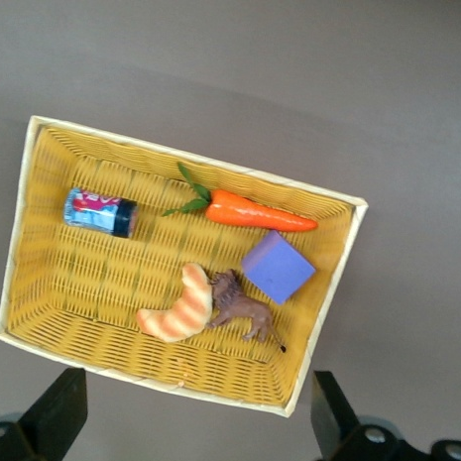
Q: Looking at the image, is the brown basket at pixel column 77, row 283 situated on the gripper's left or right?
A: left
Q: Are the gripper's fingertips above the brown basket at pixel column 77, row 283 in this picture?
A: no
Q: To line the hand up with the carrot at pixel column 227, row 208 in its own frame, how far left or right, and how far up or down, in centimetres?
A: right 1.3 / up 6.1
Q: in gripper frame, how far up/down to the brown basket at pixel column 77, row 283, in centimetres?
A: down 4.0
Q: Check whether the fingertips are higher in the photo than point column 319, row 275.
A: no
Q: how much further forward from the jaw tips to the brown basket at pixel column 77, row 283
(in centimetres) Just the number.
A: 35.4
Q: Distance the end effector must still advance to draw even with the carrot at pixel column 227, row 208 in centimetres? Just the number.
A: 31.3
